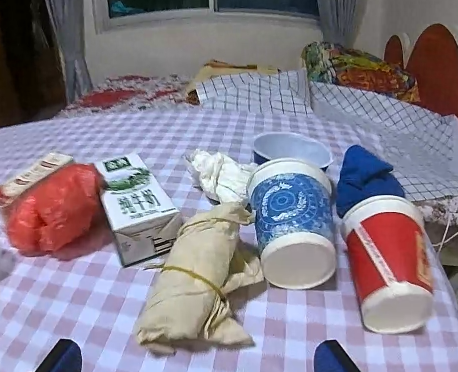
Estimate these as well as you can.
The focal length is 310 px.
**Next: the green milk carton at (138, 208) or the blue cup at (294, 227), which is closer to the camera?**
the blue cup

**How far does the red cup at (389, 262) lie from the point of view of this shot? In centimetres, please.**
17.2 centimetres

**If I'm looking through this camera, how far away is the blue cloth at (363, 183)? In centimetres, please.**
26.8 centimetres

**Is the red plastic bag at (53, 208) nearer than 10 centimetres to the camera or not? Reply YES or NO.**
NO

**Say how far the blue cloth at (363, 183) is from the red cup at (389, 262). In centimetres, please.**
11.1 centimetres

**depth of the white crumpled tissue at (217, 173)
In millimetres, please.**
297 millimetres

